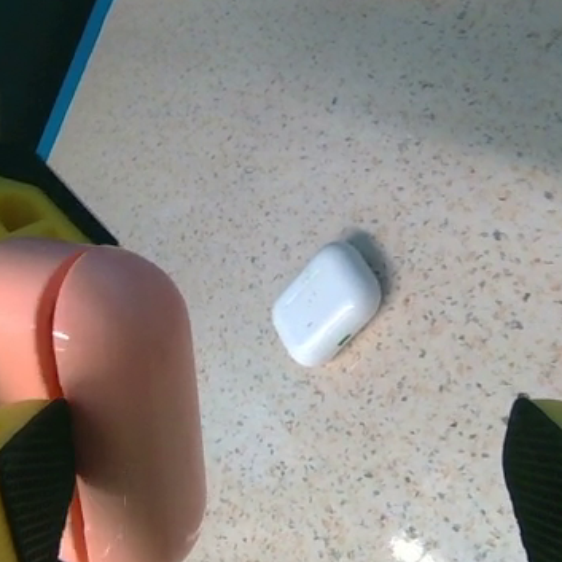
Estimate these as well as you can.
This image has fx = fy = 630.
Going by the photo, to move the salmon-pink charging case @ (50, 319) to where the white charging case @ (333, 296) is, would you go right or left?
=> Right
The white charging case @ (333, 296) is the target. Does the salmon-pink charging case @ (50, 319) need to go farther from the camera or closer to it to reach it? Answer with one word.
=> Farther
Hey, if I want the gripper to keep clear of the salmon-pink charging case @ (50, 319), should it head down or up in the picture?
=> Down
